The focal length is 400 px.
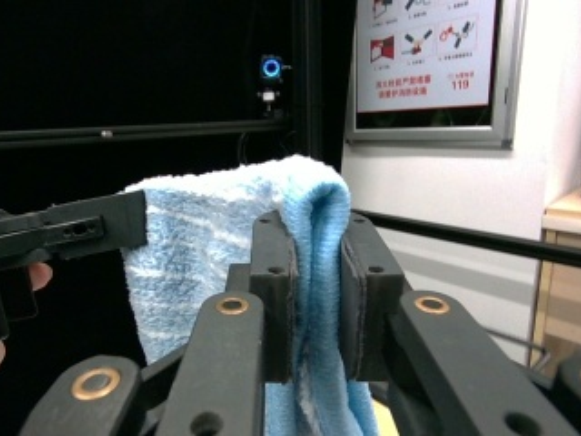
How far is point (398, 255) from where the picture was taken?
1.600 metres

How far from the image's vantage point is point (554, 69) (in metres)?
1.120

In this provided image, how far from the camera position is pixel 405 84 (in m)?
1.408

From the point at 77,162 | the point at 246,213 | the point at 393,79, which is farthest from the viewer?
the point at 393,79

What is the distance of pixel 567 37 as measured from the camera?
1113 millimetres

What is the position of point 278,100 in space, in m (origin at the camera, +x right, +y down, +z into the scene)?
(-0.044, -0.425, 1.430)

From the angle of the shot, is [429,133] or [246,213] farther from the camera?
[429,133]

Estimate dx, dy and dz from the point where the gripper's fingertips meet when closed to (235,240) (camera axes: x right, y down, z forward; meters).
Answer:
(-0.026, 0.002, 0.037)

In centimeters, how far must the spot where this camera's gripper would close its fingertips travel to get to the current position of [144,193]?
9.3

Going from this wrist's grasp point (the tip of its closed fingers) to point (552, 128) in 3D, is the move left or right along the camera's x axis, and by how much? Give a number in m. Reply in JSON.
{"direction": "right", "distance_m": 0.741}

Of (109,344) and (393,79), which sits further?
(393,79)

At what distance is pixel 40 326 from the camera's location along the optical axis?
3.713ft

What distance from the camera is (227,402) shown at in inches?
1.89

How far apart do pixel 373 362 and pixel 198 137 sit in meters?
1.273

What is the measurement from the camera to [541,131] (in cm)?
116.7

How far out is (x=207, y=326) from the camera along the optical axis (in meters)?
0.063

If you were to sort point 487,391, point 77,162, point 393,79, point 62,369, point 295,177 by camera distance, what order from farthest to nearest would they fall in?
point 393,79
point 62,369
point 77,162
point 295,177
point 487,391

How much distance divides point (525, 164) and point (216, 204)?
1294 mm

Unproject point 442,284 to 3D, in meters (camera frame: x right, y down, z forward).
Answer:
(0.561, 0.246, 1.486)

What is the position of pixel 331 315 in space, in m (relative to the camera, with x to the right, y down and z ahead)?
(0.010, 0.023, 0.094)

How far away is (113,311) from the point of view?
127.3 centimetres

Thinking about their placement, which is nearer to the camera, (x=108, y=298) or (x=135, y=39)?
(x=135, y=39)

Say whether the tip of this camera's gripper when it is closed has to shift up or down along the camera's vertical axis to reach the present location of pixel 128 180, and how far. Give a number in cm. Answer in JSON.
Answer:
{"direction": "up", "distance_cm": 11.7}

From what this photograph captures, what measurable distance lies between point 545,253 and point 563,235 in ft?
0.996

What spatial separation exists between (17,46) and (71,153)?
0.890ft

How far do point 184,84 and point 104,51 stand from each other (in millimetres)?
247

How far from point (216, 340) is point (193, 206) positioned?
113mm
